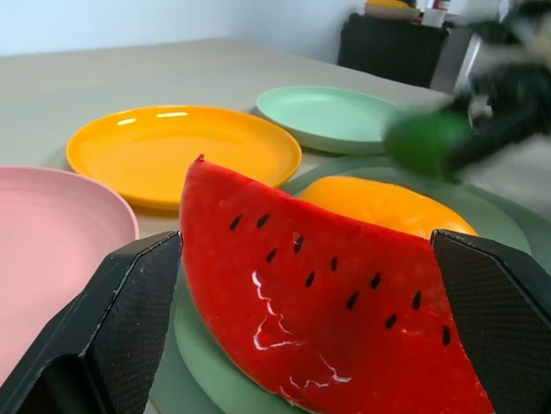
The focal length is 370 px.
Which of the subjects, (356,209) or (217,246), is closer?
(217,246)

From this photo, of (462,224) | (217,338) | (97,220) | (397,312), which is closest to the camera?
(397,312)

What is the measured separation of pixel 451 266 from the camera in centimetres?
9.2

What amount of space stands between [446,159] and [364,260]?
15.4 centimetres

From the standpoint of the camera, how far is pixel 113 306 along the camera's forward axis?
64 millimetres

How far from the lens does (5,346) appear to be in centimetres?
15.9

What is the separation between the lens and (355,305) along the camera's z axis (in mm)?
125

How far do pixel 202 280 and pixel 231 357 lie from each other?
0.033 m

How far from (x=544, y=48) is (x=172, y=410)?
0.294 metres

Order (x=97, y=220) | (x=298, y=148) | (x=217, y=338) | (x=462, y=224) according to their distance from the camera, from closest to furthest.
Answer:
(x=217, y=338) → (x=462, y=224) → (x=97, y=220) → (x=298, y=148)

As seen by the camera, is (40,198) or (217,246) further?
(40,198)

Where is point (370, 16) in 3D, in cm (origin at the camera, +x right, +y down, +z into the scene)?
(29.7, -59.7, 114.1)

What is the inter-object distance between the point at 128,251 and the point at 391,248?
0.082 meters

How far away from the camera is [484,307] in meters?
0.077

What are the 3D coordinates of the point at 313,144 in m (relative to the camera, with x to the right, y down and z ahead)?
(0.038, -0.062, 0.367)

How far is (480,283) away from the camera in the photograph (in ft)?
0.255

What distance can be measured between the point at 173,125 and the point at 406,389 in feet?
1.116

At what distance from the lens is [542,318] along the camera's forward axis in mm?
60

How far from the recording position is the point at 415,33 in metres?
1.045

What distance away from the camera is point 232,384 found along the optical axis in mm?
150

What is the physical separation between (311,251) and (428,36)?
1098 mm

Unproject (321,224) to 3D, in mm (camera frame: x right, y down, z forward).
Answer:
(17, 6, 133)

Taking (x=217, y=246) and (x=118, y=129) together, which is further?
(x=118, y=129)
